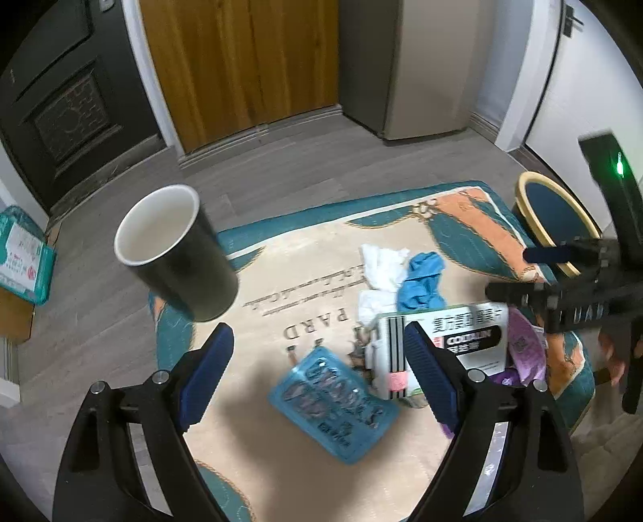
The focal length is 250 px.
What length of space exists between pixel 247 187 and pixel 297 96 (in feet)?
1.255

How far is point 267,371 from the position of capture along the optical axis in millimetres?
207

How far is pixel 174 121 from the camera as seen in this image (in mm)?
567

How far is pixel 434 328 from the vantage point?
0.179 m

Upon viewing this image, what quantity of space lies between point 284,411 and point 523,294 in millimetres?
203

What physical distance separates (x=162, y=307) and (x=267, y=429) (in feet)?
0.579

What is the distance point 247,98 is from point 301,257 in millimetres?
667

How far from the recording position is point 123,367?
16.00 inches

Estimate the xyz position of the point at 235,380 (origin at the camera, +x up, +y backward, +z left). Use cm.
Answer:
(-10.8, -20.1, 7.7)

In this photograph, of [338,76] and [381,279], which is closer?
[381,279]

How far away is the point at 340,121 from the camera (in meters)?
0.887

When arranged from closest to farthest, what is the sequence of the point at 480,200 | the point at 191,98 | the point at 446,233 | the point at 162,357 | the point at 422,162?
the point at 162,357, the point at 446,233, the point at 480,200, the point at 191,98, the point at 422,162

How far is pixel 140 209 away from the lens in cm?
16.9

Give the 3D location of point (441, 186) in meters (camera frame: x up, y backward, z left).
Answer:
(0.115, -0.328, -0.185)

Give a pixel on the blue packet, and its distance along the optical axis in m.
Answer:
(334, 406), 0.182 m

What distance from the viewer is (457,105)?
74.6 cm

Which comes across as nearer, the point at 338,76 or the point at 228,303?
the point at 228,303

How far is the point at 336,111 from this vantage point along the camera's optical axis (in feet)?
2.774
